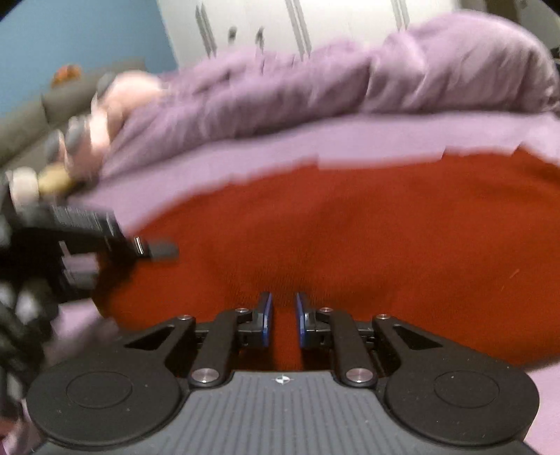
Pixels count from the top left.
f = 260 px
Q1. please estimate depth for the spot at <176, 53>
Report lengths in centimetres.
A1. around 190 cm

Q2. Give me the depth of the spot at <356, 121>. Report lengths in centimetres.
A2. around 45 cm

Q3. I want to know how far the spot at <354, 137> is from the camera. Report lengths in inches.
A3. around 15 in

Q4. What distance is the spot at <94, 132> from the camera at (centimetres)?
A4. around 58 cm

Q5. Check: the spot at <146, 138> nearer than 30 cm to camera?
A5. no

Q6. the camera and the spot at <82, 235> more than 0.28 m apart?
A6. no

